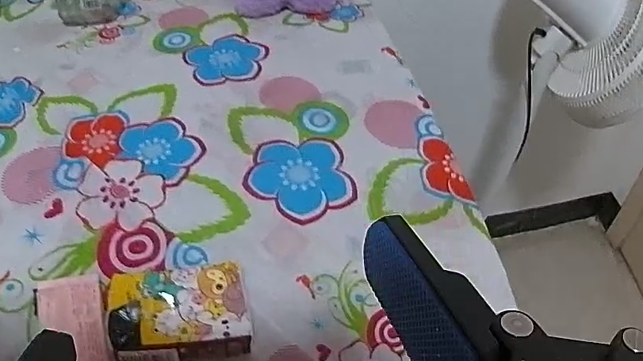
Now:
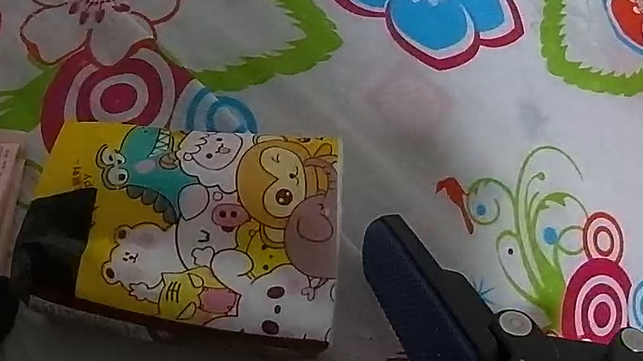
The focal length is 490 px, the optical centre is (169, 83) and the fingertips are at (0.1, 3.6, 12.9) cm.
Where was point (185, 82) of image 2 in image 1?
[171, 239]
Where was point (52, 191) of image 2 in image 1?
[119, 304]
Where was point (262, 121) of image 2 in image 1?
[210, 256]
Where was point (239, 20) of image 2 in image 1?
[197, 206]
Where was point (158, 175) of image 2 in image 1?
[165, 289]
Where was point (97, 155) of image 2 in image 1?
[136, 286]
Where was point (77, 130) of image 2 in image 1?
[122, 271]
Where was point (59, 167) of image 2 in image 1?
[118, 292]
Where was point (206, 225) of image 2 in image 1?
[190, 303]
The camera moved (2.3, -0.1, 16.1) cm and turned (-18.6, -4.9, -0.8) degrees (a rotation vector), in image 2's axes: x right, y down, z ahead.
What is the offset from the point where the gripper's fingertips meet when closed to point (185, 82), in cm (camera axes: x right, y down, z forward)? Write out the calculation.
Same point in image 1: (171, 239)
Lens distortion: too large to triangulate
Estimated depth ≈ 15.8 cm
Right of the camera = (x - centre x) * depth / focal length = (185 - 169) * 15.8 / 490 = 0.5 cm
Down from the camera = (y - centre y) * depth / focal length = (82 - 83) * 15.8 / 490 = 0.0 cm
From the fingertips = (right, down, depth) - fingertips = (0.5, 0.0, 15.8) - (0.1, 3.6, 12.9) = (0.4, -3.6, 2.9) cm
Is that point where the fingertips would close? no
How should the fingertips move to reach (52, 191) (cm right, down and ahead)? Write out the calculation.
Same point in image 1: (119, 304)
Lens distortion: large, but it has little effect on this depth
Corrected for the turn = (119, 304) rotated by (18.6, 4.9, 0.8) degrees = (162, 131)
Parallax in x = 162 - 52 = 110 px
Pixels from centre = 162 - 169 = -7 px
Depth = (focal length * move right - pixels from centre * move ahead) / parallax = (490 * 2.3 - (-7) * 16.1) / 110 = (1127 - (-112.7)) / 110 = 1239.7 / 110 = 11.3 cm
Right of the camera = (x - centre x) * depth / focal length = (52 - 169) * 11.3 / 490 = -2.7 cm
Down from the camera = (y - centre y) * depth / focal length = (191 - 83) * 11.3 / 490 = 2.5 cm
From the fingertips = (right, down, depth) - fingertips = (-2.7, 2.5, 11.3) - (0.1, 3.6, 12.9) = (-2.8, -1.1, -1.6) cm
Is that point where the fingertips would close? maybe
